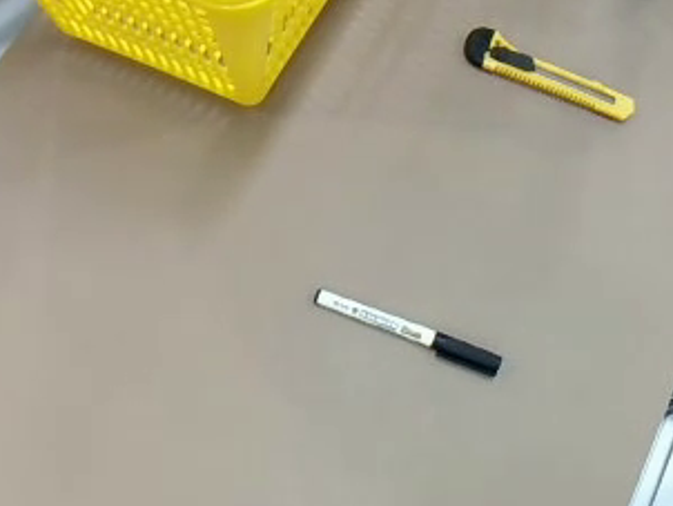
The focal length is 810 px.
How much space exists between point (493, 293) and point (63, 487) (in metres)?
0.332

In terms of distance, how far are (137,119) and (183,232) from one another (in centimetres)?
10.5

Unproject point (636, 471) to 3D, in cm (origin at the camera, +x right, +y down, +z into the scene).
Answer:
(21.2, 15.1, 52.8)

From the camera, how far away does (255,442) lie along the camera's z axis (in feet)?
1.741

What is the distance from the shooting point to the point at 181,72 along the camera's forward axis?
59.4cm

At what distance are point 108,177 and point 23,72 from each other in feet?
0.430

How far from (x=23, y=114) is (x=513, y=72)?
1.285 feet

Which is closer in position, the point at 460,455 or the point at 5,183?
the point at 460,455

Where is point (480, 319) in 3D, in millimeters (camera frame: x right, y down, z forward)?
(101, 47, 563)

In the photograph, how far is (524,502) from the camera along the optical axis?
519 millimetres

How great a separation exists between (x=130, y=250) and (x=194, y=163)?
0.267 ft

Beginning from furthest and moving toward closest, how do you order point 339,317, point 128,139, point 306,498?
point 128,139
point 339,317
point 306,498

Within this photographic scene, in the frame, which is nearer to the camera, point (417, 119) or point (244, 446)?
point (244, 446)

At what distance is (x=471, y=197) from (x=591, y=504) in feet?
0.787

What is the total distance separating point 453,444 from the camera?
532 millimetres

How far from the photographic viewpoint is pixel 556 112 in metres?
0.623

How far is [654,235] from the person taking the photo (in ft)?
1.934

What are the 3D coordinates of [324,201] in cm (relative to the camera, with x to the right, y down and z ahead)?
(-0.9, -3.8, 59.0)

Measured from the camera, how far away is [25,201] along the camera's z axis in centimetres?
58.7

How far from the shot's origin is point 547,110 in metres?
0.623

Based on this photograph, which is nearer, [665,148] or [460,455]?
[460,455]

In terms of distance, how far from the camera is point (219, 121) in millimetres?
612

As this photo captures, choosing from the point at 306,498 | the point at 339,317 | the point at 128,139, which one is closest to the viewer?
the point at 306,498
